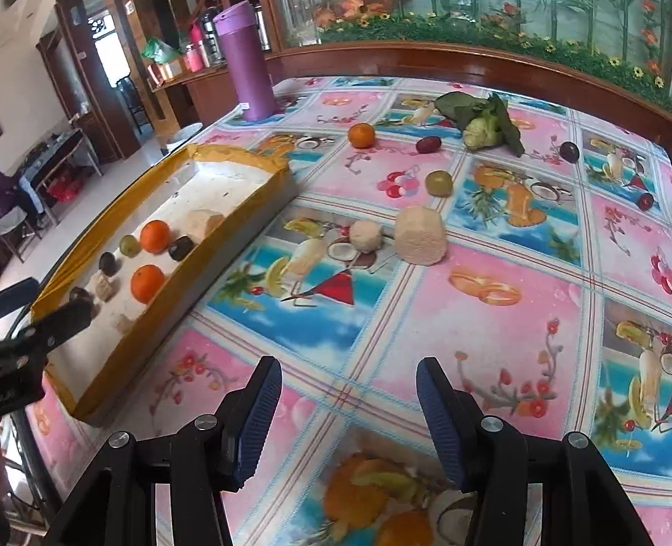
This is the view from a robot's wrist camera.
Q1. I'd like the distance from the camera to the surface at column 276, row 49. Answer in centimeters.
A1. 119.5 cm

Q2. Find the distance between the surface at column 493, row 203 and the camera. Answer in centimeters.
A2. 25.1 cm

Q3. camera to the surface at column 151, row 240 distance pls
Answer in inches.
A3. 10.6 in

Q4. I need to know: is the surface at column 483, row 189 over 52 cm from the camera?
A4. no

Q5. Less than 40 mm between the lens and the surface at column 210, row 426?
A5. no

